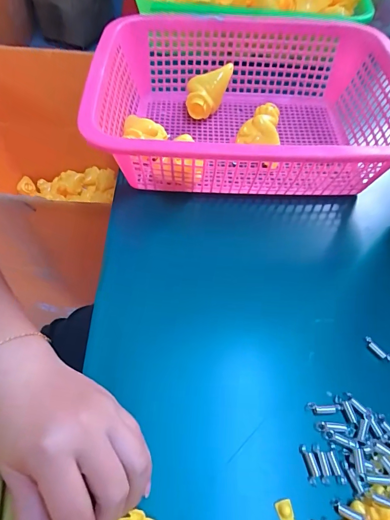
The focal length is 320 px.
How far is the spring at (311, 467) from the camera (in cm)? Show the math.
Edge pixels: (303, 445), (316, 484)
Real span ~ 3.1 cm
Apparent span = sqrt((316 - 303)**2 + (484 - 445)**2) = 41 px
Depth = focal length * real span / apparent span = 320 * 3.1 / 41 = 24.2 cm
